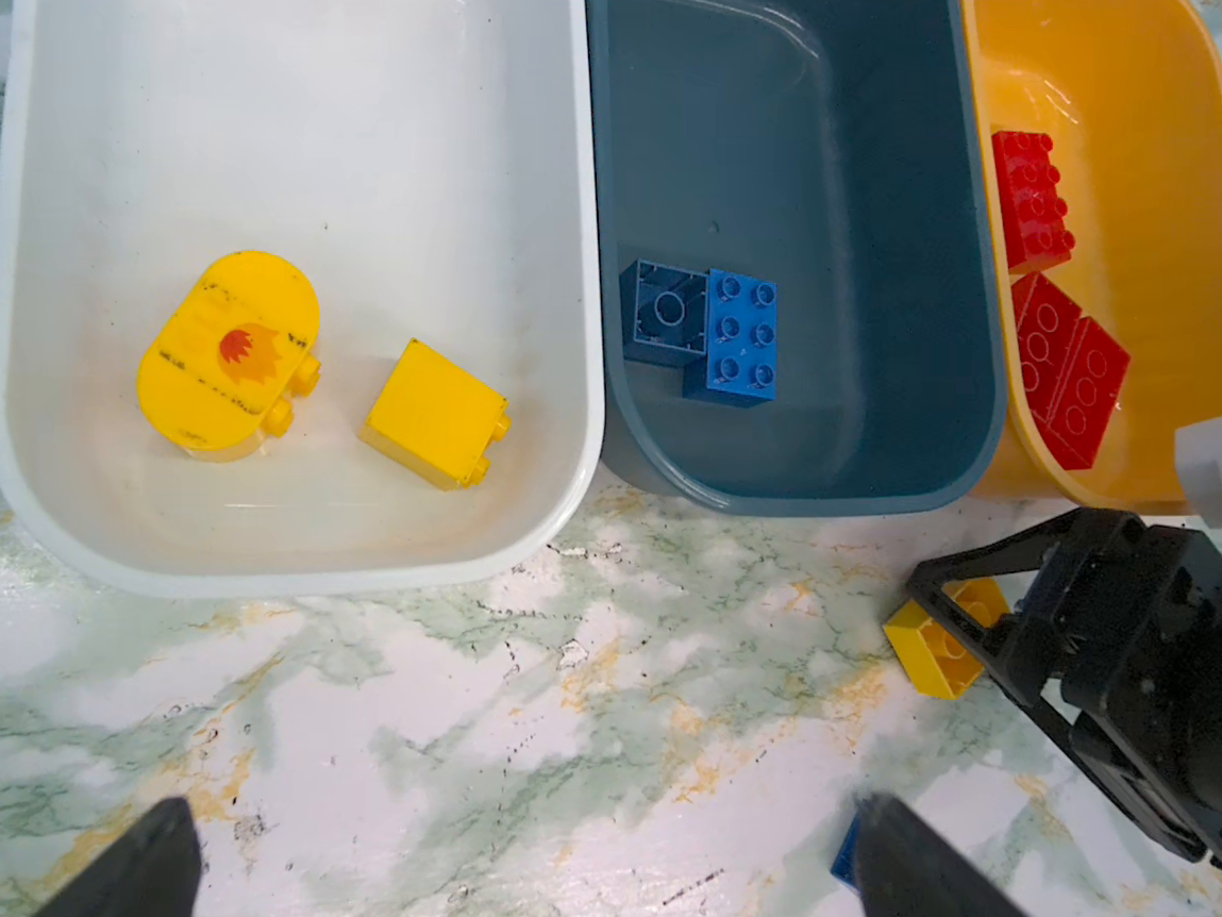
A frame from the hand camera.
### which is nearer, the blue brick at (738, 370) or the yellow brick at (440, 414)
The yellow brick

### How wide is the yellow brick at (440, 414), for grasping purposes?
Roughly 3.9 centimetres

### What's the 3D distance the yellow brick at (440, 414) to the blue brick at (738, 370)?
Roughly 12.3 centimetres

